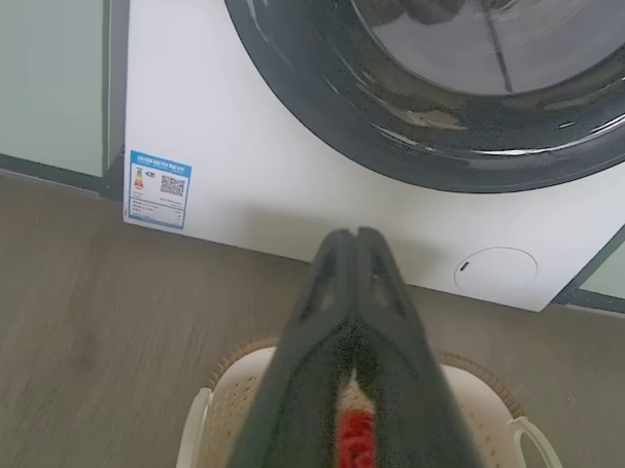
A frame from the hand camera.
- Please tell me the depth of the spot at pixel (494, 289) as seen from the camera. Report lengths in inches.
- about 28.3 in
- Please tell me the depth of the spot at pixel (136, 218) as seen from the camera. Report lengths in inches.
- about 26.4 in
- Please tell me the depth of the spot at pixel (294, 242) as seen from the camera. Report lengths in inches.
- about 26.6 in
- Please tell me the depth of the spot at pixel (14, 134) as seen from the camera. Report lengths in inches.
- about 23.7 in
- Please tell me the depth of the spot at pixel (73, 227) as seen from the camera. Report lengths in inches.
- about 27.0 in
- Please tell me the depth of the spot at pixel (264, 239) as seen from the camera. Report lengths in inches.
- about 26.7 in
